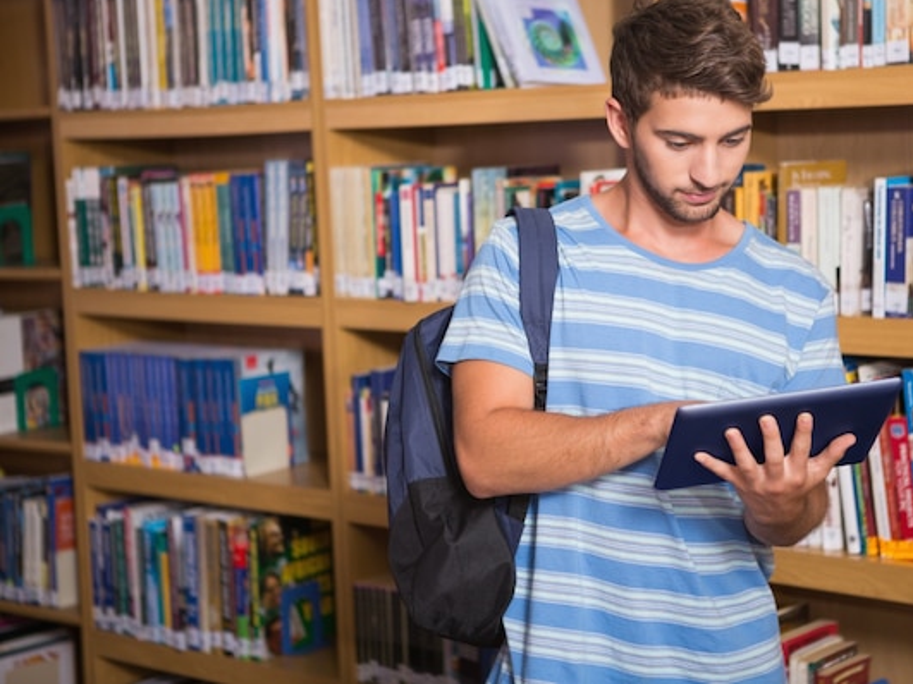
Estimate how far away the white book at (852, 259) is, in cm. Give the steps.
Edges: (854, 187), (849, 316)
Real size ≈ 22.5 cm
Size in the image = √((854 − 849)² + (316 − 187)²) = 129 px
Focal length ≈ 1410 px
Depth = focal length × real size / size in the image = 1410 × 22.5 / 129 = 245.9 cm
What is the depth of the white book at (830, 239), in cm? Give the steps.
Edges: (836, 186), (834, 290)
Real size ≈ 18.1 cm
Size in the image = √((836 − 834)² + (290 − 186)²) = 104 px
Depth = focal length × real size / size in the image = 1410 × 18.1 / 104 = 245.4 cm
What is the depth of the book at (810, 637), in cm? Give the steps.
Edges: (782, 655), (836, 622)
Real size ≈ 11.9 cm
Size in the image = √((836 − 782)² + (655 − 622)²) = 63 px
Depth = focal length × real size / size in the image = 1410 × 11.9 / 63 = 266.3 cm
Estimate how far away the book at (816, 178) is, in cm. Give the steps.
Edges: (790, 161), (790, 242)
Real size ≈ 14.7 cm
Size in the image = 242 − 161 = 81 px
Depth = focal length × real size / size in the image = 1410 × 14.7 / 81 = 255.9 cm
